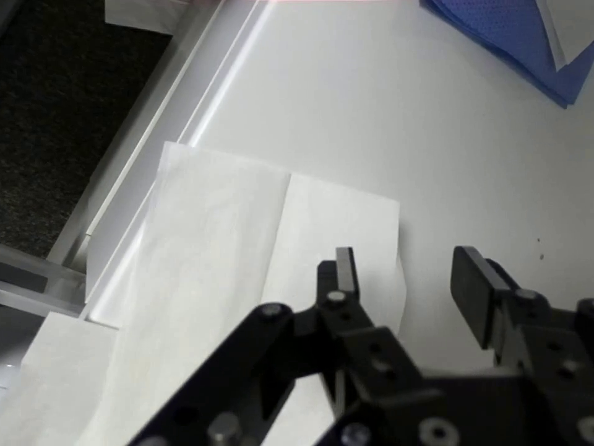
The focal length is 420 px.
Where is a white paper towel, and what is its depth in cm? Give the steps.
Location: (48, 404)
Opposite edges: (19, 372), (92, 413)
Span in the image = sqrt((92 - 19)^2 + (413 - 372)^2) = 84 px
Real span: about 4.3 cm
Depth = focal length * real span / span in the image = 420 * 4.3 / 84 = 21.5 cm
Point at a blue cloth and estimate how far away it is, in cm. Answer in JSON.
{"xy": [499, 22], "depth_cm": 29.3}
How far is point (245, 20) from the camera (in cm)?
25.4
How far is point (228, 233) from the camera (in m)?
0.241
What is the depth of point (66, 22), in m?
0.914
